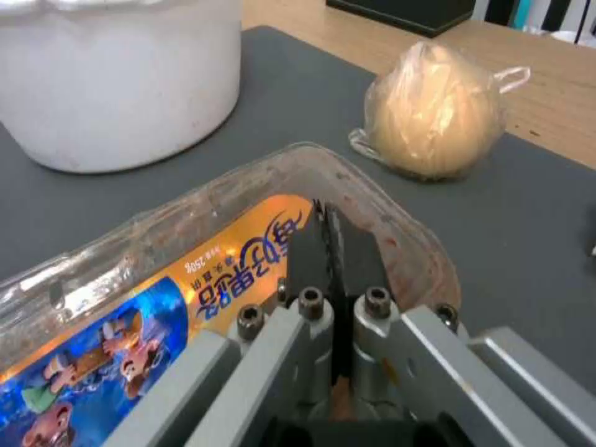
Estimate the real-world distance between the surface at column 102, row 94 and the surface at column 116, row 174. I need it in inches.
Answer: Around 2.0 inches, point to point.
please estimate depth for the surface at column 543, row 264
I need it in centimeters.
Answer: I'd estimate 16.7 centimeters.
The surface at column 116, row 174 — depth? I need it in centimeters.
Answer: Roughly 22.4 centimeters.
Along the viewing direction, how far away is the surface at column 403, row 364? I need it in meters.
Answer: 0.079 meters.
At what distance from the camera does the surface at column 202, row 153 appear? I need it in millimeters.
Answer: It's 240 millimeters away.
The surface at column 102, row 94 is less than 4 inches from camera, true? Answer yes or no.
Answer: no
